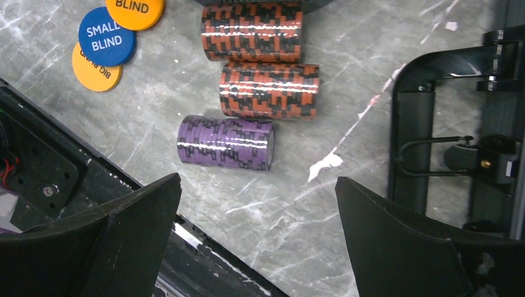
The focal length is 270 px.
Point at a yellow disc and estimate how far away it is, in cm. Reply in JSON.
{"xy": [93, 69], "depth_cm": 23.6}
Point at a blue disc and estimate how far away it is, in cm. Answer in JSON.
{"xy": [106, 37], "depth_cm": 22.4}
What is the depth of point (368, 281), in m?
0.102
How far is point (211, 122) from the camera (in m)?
0.199
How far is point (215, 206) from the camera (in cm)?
24.8
